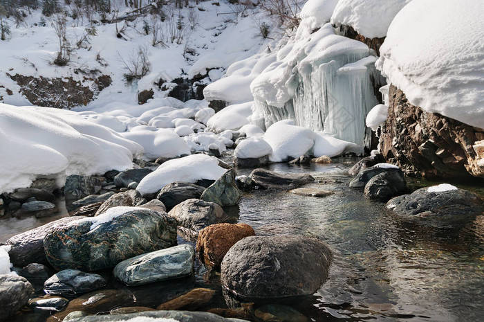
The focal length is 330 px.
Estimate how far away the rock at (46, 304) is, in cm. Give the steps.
Edge pixels: (28, 302), (67, 304)
True size: about 31.9 cm
Size in pixels = sqrt((67 - 28)^2 + (304 - 302)^2) = 39 px
Depth = focal length * true size / size in pixels = 330 * 31.9 / 39 = 269.9 cm
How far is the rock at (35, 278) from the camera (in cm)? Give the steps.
Edge pixels: (15, 267), (42, 291)
True size: about 36.4 cm
Size in pixels = sqrt((42 - 15)^2 + (291 - 267)^2) = 36 px
Depth = focal length * true size / size in pixels = 330 * 36.4 / 36 = 333.7 cm
